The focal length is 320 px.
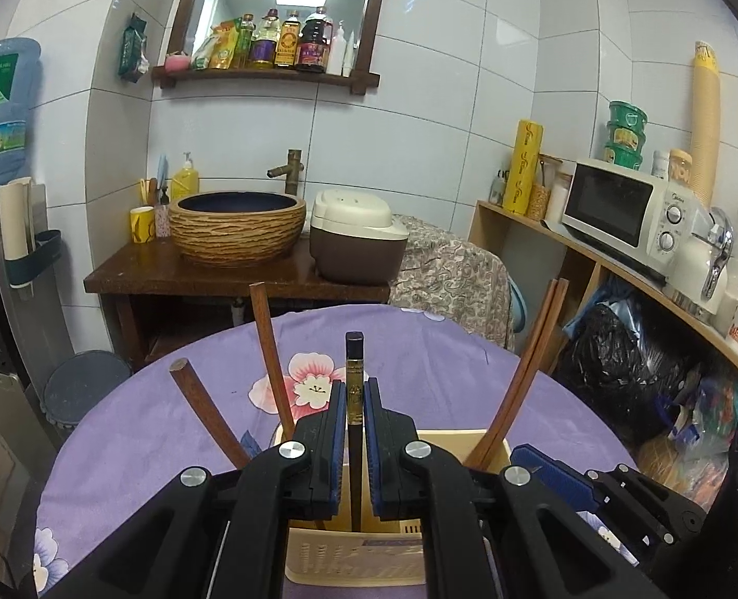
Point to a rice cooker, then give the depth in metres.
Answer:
(356, 239), 0.669 metres

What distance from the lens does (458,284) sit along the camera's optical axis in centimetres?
79.5

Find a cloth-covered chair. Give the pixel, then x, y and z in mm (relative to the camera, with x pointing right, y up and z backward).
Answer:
(452, 275), at (211, 61, -788)

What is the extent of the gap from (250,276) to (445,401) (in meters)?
0.512

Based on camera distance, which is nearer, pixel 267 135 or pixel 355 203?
pixel 355 203

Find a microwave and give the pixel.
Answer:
(624, 213)

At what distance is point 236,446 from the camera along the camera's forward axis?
4.07 inches

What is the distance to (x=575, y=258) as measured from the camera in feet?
3.098

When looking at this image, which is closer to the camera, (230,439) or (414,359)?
(230,439)

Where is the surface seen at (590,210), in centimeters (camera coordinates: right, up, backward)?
(69.1, 27.8, -79.0)

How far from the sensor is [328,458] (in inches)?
3.07

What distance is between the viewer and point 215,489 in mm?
65

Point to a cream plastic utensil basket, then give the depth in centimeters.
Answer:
(354, 551), 13.1 centimeters

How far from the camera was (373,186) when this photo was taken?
112.0cm

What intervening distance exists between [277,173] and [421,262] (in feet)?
1.657

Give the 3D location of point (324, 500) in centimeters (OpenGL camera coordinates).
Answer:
(-1.0, -4.7, -6.4)

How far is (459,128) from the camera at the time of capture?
1079mm

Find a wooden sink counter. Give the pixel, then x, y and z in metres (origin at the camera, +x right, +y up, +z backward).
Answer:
(235,274), at (-0.311, 0.059, -0.702)

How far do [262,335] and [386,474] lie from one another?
101 mm

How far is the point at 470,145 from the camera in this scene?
3.683ft

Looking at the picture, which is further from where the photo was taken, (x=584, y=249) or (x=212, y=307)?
(x=212, y=307)

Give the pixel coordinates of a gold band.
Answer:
(353, 374)

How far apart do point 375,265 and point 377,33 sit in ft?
2.894
